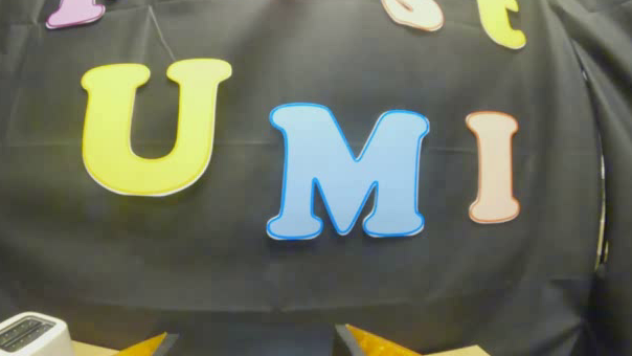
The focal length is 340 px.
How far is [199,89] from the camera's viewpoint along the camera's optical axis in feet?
2.17

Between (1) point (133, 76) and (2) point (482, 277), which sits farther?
(2) point (482, 277)

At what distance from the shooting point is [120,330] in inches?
24.45

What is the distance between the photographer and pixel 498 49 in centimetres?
81.1

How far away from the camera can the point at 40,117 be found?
58.0 centimetres

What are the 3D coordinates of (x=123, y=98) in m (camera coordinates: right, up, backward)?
(-0.411, 0.204, -0.626)

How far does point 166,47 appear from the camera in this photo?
65.4 cm

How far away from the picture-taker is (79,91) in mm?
607

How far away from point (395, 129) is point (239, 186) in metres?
0.37

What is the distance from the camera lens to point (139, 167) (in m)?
0.63

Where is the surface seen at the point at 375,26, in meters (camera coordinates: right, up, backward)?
(0.161, 0.414, -0.736)

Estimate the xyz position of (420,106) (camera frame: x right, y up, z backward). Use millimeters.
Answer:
(253, 191, -756)

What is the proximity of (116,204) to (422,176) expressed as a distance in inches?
26.98

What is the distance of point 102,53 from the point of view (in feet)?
2.04

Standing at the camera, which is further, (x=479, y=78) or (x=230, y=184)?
(x=479, y=78)

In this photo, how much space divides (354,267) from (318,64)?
0.52 m

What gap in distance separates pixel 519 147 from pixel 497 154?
0.333ft

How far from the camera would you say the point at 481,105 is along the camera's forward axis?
794 millimetres

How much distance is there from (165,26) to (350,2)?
0.45 metres

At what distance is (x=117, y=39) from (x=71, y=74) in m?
0.15
